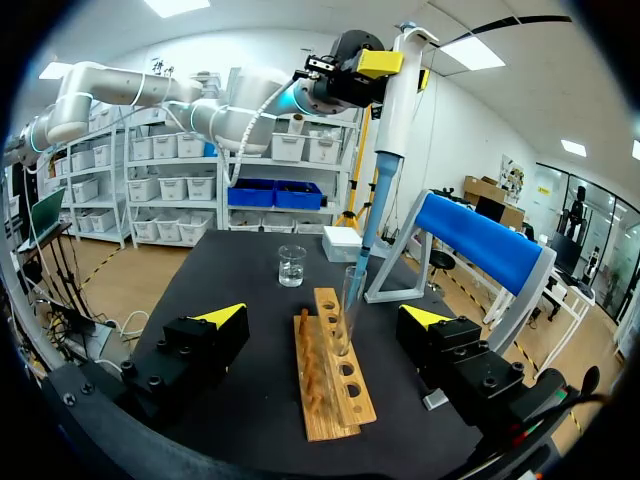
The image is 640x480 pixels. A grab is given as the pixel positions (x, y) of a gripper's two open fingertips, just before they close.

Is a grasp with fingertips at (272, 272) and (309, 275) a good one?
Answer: No

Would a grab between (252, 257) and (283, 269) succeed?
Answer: No

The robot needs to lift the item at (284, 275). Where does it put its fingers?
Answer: [[274, 260], [308, 263]]

